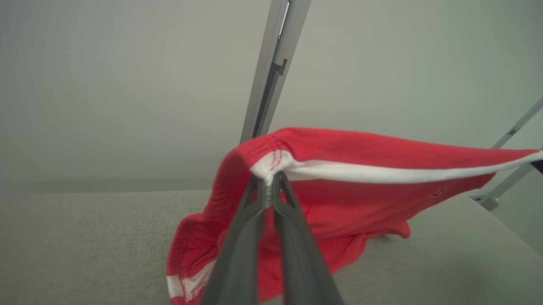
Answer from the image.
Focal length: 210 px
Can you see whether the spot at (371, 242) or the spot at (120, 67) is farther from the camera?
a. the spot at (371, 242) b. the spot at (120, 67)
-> b.
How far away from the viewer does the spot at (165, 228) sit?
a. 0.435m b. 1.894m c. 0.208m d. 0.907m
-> c.
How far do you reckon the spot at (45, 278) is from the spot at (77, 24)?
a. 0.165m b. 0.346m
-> b.
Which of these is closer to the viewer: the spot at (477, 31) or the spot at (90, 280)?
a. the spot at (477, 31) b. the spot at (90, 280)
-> b.
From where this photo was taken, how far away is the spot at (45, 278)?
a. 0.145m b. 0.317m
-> a.
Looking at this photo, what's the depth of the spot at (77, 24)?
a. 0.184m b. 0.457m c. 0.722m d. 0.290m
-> d.
